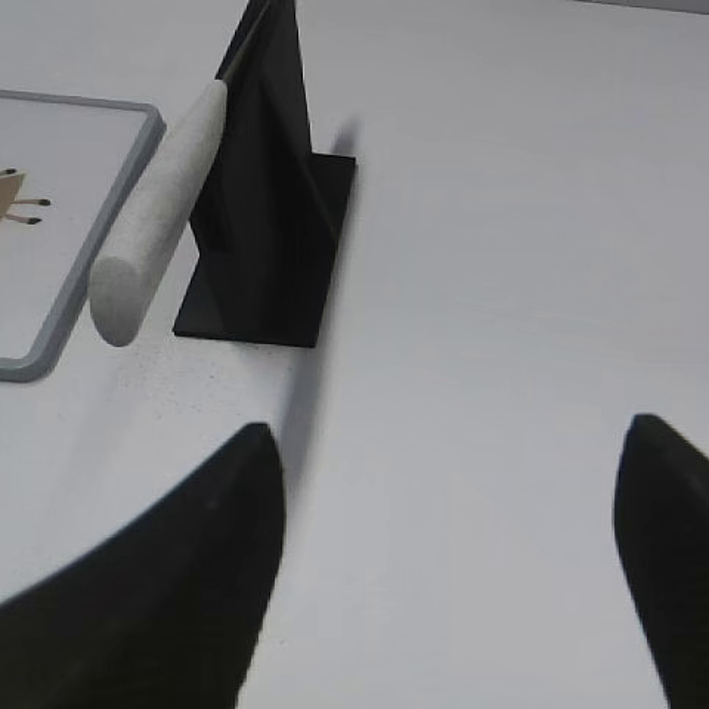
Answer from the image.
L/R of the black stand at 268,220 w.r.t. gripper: left
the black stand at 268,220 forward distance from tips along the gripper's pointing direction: 0.27 meters
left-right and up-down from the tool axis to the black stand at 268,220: left by 0.09 meters; down by 0.03 meters
